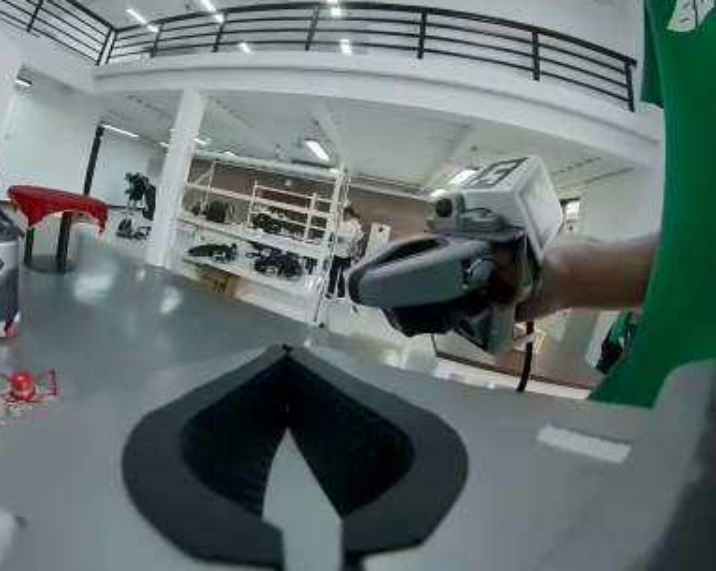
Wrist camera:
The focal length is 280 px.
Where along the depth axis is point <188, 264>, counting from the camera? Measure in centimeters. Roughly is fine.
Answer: 322
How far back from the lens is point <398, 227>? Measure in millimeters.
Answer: 7523
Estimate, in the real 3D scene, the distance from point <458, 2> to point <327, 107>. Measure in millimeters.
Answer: 2106
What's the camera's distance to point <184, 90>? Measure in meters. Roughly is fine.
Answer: 2.45
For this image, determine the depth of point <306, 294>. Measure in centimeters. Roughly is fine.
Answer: 292
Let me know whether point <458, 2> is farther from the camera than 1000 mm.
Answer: yes
